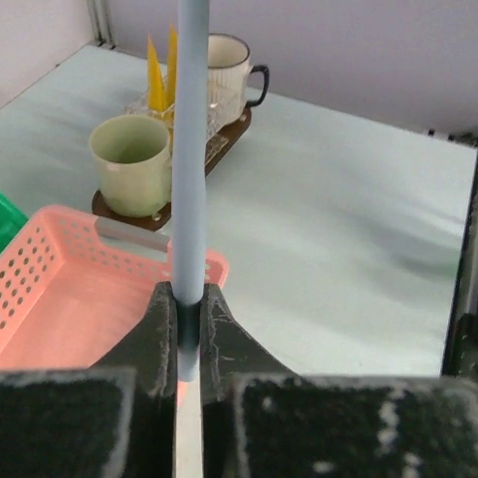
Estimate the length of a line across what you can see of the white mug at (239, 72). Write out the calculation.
Actual size ~ 10.4 cm
Edge pixels: (239, 38), (239, 118)
Apparent size = 118 - 38 = 80 px
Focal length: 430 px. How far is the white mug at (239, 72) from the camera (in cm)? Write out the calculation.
Distance from the camera = focal length * actual size / apparent size = 430 * 10.4 / 80 = 55.9 cm
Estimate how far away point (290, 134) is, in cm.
64.4
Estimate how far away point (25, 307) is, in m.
0.453
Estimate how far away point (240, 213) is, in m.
0.545
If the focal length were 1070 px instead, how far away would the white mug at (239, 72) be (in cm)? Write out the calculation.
Distance from the camera = focal length * actual size / apparent size = 1070 * 10.4 / 80 = 139.1 cm
